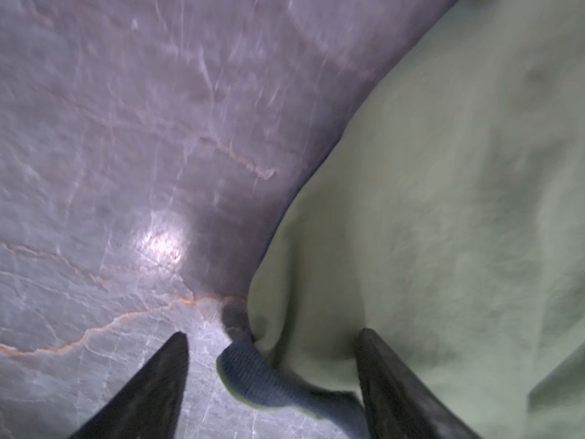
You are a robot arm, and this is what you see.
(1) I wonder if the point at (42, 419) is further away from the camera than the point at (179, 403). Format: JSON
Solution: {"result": true}
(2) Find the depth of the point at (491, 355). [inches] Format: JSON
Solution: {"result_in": 4.6}
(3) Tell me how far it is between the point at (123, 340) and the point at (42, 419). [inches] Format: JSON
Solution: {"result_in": 2.1}
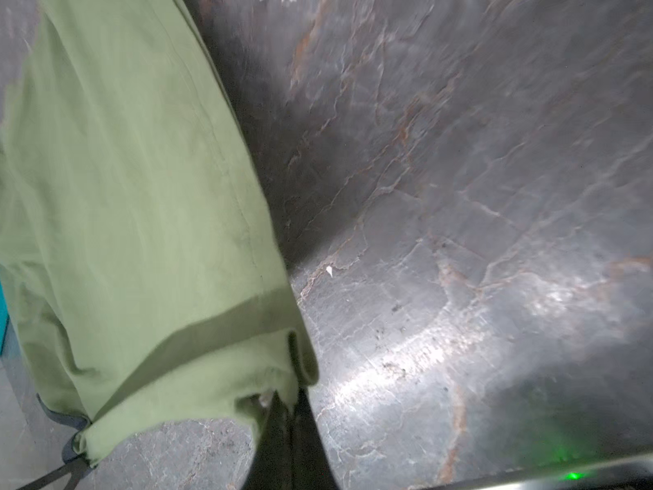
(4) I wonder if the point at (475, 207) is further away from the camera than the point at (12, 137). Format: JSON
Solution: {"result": false}
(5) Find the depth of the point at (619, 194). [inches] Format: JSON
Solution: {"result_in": 5.6}
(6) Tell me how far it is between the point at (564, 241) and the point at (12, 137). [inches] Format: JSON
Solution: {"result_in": 20.4}
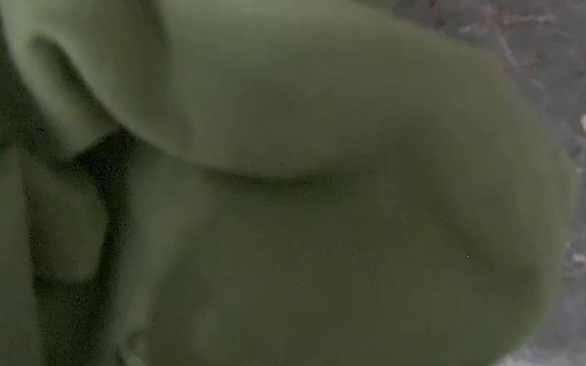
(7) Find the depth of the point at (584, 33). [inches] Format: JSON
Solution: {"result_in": 4.2}
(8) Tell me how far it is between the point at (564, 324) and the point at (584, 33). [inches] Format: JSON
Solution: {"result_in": 2.6}
